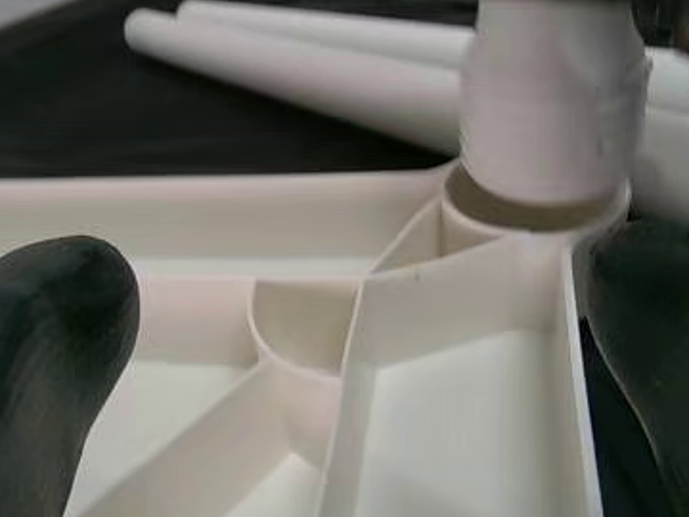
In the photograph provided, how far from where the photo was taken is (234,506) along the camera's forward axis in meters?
0.198

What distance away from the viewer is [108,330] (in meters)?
0.089

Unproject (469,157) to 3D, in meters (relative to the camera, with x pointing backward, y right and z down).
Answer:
(-0.226, 0.036, -0.030)

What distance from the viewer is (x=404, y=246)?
23.3cm

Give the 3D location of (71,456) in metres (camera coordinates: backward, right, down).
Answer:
(-0.082, -0.029, 0.021)

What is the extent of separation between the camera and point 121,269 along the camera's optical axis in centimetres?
9.6

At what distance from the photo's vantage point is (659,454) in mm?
91

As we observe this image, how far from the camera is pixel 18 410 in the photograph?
2.58 inches

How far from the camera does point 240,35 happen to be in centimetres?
42.4

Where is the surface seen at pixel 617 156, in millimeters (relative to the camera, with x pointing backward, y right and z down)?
(-218, 76, -29)

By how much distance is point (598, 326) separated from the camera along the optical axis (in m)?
0.091

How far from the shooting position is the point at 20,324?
0.227 ft

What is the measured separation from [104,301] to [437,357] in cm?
14.6
